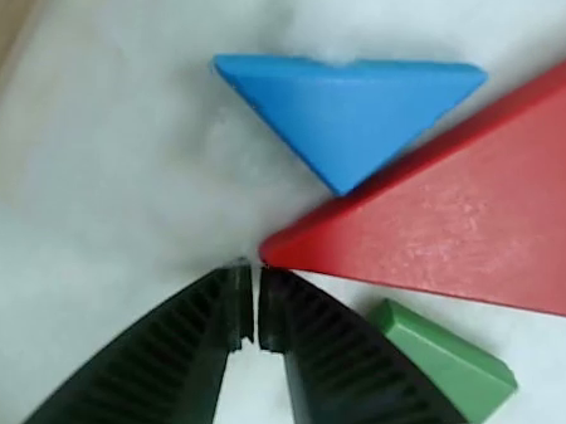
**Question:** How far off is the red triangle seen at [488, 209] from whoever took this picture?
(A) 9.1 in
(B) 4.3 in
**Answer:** (B)

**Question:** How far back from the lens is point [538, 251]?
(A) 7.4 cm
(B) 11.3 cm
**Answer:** (B)

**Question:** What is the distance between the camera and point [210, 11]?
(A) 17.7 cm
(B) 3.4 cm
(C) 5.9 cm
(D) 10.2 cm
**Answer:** (D)

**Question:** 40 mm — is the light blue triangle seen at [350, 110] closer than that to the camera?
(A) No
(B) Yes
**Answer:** (A)

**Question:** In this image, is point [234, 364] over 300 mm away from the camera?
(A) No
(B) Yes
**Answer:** (A)

